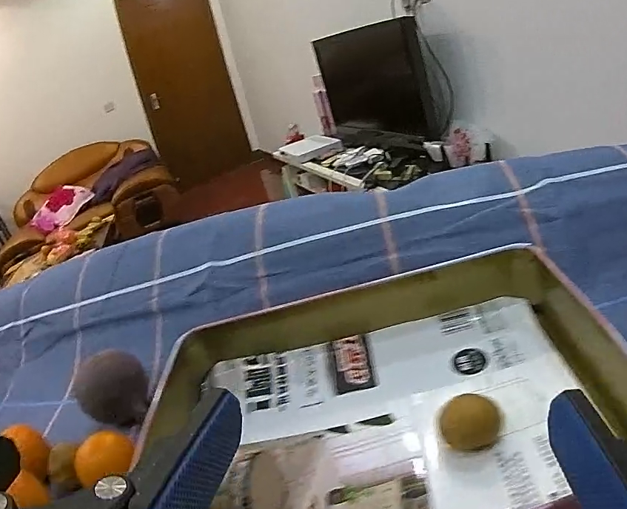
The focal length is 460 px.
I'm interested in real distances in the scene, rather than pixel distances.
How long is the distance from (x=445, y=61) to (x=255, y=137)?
323.8 cm

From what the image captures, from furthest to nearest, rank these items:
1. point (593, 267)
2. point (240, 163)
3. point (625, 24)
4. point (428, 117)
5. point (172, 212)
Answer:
point (240, 163)
point (172, 212)
point (428, 117)
point (625, 24)
point (593, 267)

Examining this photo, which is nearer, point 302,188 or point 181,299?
point 181,299

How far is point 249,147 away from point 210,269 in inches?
171.76

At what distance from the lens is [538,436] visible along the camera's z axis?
0.165m

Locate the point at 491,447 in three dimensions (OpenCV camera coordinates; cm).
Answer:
(7.4, 8.2, 17.0)

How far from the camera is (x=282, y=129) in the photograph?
3.556 m

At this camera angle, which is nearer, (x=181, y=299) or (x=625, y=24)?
(x=181, y=299)

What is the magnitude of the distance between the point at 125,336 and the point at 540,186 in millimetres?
318

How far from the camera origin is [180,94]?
406.0 centimetres

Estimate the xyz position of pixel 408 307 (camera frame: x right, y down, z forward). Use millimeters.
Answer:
(52, 29, 246)

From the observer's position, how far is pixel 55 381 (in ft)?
1.081

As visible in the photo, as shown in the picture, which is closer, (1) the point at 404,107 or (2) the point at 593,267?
(2) the point at 593,267

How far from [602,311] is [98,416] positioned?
30.9 centimetres

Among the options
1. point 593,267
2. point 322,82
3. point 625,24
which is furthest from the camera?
point 322,82

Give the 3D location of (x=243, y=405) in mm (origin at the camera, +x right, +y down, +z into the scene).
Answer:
(-40, 83, 241)

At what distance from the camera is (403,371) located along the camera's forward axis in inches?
9.12

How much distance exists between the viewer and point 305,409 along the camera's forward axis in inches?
9.04

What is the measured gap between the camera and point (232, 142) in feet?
14.486

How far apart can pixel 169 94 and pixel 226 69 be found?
1.982 feet

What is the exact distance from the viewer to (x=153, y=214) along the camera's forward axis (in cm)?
322.0

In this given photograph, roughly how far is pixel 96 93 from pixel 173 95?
0.763 m

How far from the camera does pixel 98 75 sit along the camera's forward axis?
370.4 cm
